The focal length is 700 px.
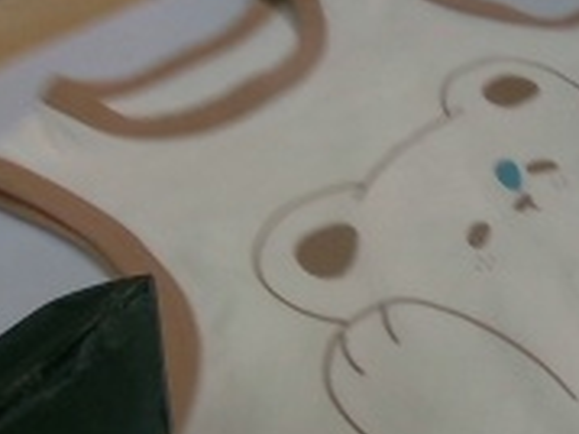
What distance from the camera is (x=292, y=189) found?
254 mm

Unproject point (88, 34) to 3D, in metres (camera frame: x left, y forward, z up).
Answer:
(0.085, 0.343, 0.080)

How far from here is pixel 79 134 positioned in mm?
288

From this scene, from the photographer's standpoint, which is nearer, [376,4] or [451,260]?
[451,260]

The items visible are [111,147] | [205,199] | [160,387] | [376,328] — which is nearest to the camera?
[160,387]

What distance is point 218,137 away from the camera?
0.915 ft

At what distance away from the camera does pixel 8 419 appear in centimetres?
6.7

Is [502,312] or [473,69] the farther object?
[473,69]

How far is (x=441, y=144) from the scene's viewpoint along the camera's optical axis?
26.1cm

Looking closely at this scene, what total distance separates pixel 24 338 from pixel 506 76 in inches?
9.76

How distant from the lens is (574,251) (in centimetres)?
21.6

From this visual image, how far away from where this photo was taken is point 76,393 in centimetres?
7.5

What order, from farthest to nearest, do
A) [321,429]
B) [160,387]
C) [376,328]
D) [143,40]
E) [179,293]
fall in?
[143,40] → [179,293] → [376,328] → [321,429] → [160,387]

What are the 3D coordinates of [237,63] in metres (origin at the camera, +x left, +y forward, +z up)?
(0.019, 0.310, 0.064)

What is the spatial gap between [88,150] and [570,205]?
6.97 inches

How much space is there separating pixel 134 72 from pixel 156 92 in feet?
0.07

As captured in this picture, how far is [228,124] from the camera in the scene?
11.15 inches

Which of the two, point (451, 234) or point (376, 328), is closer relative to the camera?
point (376, 328)

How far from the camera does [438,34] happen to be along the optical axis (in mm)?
313

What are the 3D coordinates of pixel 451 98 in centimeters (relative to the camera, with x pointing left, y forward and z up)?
(-6.5, 28.0, 4.8)

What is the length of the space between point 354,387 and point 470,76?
154mm

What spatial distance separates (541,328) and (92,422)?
0.504 ft

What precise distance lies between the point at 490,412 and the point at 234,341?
7.7 cm
